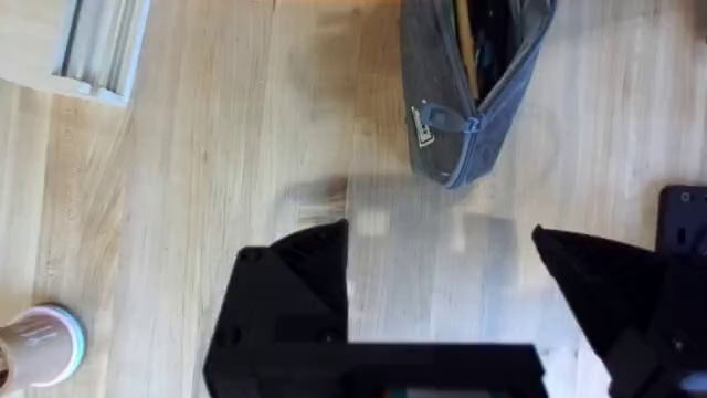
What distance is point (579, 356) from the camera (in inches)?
14.86

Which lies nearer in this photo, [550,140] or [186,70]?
[550,140]

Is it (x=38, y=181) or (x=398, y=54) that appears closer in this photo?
(x=398, y=54)

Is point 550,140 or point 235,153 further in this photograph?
point 235,153

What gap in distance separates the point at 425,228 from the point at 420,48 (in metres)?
0.16

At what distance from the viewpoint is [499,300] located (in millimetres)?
385

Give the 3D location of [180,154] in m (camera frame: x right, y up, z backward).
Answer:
(-0.175, 0.051, -0.416)

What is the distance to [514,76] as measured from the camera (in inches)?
11.79

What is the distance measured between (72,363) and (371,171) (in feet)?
1.19

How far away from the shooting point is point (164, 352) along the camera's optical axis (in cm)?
41.5

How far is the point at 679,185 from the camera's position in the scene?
1.207 feet

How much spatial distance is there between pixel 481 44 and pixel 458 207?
14.8 centimetres

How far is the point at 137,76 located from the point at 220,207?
0.16 meters

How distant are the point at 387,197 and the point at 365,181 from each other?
0.087 feet

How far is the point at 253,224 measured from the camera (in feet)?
1.34

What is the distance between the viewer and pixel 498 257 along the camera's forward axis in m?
0.39

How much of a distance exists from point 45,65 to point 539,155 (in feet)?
1.54

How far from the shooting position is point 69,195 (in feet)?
1.41

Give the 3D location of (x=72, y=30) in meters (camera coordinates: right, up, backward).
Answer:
(-0.260, 0.162, -0.376)

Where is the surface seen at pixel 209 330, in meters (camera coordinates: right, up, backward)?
(-0.144, -0.129, -0.411)

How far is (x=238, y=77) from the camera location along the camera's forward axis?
411 mm
